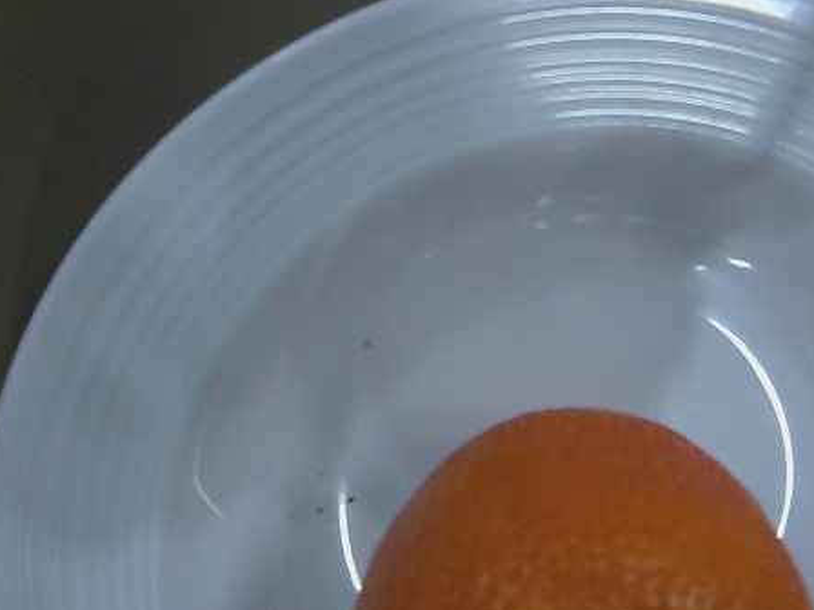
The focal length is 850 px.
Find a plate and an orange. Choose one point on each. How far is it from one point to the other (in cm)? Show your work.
Plate: at (684, 195), depth ≈ 15.9 cm
Orange: at (575, 521), depth ≈ 11.4 cm
Gap in the image plane ≈ 5.1 cm
Depth gap = 15.9 - 11.4 = 4.5 cm
Straight-line distance = √(gap in the image plane² + depth gap²) = √(5.1² + 4.5²) = 6.8 cm
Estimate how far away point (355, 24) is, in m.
0.132
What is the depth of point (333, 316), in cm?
15.9
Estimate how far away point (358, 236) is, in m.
0.150
